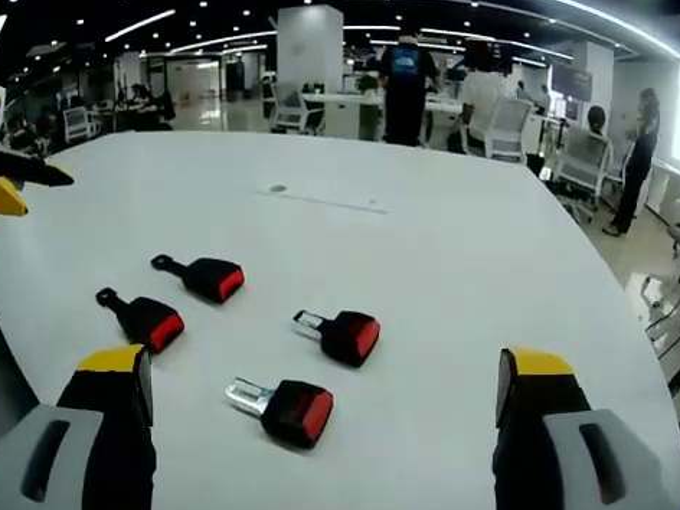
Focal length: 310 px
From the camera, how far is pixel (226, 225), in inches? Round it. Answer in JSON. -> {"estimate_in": 21}
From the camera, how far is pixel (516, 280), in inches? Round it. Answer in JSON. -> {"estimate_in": 16}
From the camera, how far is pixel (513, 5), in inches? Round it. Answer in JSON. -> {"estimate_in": 133}
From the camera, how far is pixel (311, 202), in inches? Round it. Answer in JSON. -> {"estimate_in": 25}
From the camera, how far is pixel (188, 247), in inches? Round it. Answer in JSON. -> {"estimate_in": 18}
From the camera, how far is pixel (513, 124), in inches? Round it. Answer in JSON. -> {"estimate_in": 81}
